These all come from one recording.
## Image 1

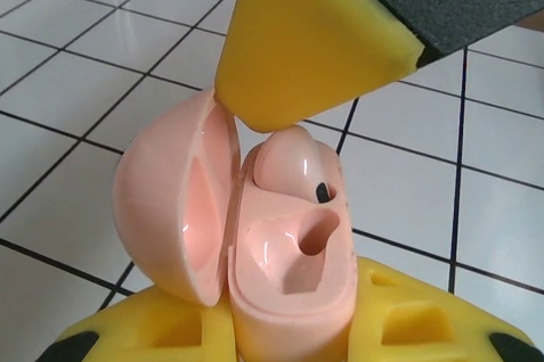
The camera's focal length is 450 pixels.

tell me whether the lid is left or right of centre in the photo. left
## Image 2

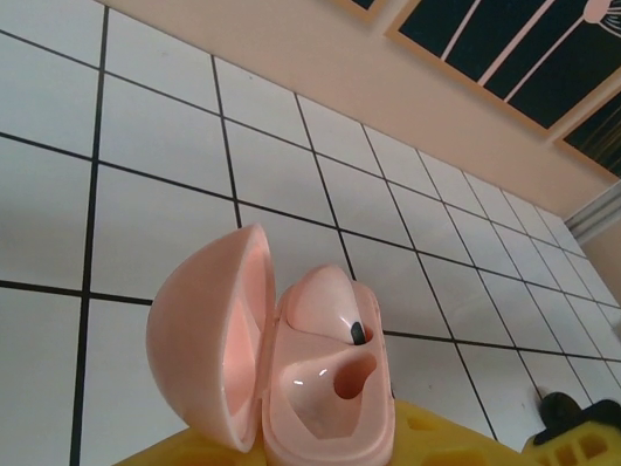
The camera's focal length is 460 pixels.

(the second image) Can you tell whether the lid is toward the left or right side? left
